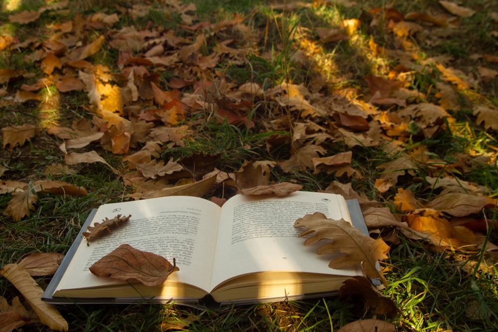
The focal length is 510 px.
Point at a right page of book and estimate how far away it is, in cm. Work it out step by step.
Position in the image: (273, 235)
Edges: (216, 248), (348, 216)
Size in the image = √((348 − 216)² + (248 − 216)²) = 136 px
True size ≈ 12.2 cm
Distance from the camera = focal length × true size ÷ size in the image = 510 × 12.2 ÷ 136 = 45.8 cm
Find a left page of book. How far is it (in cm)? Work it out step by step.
Position in the image: (154, 236)
Edges: (69, 263), (217, 226)
Size in the image = √((217 − 69)² + (263 − 226)²) = 153 px
True size ≈ 13.9 cm
Distance from the camera = focal length × true size ÷ size in the image = 510 × 13.9 ÷ 153 = 46.3 cm
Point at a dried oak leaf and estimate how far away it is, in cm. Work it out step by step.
Position in the image: (344, 244)
Edges: (298, 219), (386, 282)
Size in the image = √((386 − 298)² + (282 − 219)²) = 108 px
True size ≈ 9.4 cm
Distance from the camera = focal length × true size ÷ size in the image = 510 × 9.4 ÷ 108 = 44.4 cm
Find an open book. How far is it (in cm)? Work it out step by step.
Position in the image: (211, 251)
Edges: (62, 264), (366, 231)
Size in the image = √((366 − 62)² + (264 − 231)²) = 306 px
True size ≈ 26.8 cm
Distance from the camera = focal length × true size ÷ size in the image = 510 × 26.8 ÷ 306 = 44.7 cm
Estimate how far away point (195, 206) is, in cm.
49.7
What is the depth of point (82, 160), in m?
0.604
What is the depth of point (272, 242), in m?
0.450
